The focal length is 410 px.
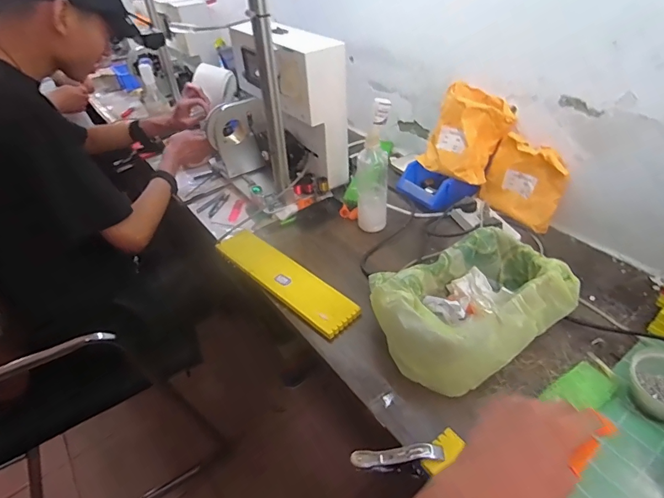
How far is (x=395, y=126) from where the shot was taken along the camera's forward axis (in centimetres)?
115.4

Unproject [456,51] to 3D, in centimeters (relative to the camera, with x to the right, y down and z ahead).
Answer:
(31.9, -50.7, 104.8)

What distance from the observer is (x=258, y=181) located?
3.460ft

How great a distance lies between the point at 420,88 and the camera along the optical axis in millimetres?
1135

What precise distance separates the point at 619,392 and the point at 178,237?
3.369 feet

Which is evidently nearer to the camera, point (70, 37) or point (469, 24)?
point (70, 37)

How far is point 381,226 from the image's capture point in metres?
0.907

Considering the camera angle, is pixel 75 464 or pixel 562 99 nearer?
pixel 562 99

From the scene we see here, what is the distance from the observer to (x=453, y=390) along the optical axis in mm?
583

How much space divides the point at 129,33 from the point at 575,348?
3.333 feet

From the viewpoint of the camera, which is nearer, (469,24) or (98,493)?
(469,24)

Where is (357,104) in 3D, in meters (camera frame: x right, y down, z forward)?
(0.079, -0.440, 1.251)

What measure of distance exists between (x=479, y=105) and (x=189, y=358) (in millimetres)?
891

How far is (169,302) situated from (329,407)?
1.939ft

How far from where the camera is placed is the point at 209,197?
105.4 centimetres

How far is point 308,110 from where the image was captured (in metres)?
0.880

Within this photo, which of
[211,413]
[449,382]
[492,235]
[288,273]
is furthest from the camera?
[211,413]

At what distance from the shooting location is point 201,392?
1.196m

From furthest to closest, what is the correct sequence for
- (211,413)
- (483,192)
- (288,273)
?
(211,413) → (483,192) → (288,273)

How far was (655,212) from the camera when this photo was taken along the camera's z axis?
70.6 cm

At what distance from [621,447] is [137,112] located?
170.5 centimetres

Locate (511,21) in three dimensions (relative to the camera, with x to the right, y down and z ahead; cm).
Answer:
(38.8, -49.1, 87.9)

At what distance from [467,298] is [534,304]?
101mm
